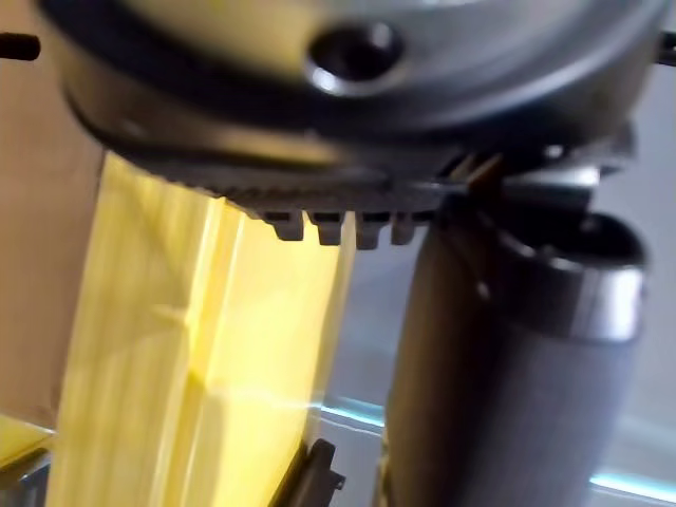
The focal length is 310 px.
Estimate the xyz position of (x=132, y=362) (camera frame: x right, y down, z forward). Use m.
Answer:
(-0.087, 0.037, 0.125)

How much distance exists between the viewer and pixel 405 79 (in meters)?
0.042

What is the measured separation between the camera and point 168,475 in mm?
134

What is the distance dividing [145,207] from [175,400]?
7.8 cm

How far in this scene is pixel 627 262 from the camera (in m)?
0.044

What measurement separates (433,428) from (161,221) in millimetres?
120

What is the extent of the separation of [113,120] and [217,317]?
0.100m

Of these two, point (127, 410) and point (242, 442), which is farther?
point (242, 442)

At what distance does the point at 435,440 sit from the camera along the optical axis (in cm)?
6.0

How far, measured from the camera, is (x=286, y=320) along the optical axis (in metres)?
0.238

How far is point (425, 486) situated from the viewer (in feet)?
0.209

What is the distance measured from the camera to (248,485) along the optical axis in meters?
0.220

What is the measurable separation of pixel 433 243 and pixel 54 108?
440 mm

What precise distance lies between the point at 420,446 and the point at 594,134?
2.45 inches

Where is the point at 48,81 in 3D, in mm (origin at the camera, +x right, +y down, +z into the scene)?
(-313, -193, 314)

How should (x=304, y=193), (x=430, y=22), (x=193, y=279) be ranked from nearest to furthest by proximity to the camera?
(x=430, y=22) < (x=304, y=193) < (x=193, y=279)

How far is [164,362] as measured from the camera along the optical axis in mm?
124

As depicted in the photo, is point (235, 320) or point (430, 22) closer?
point (430, 22)

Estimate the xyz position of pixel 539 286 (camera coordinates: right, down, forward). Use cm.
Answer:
(2.6, 0.2, 4.4)

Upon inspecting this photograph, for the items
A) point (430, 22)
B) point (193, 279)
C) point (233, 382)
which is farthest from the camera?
point (233, 382)

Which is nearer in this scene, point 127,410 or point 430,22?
point 430,22

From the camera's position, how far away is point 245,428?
19.7 centimetres
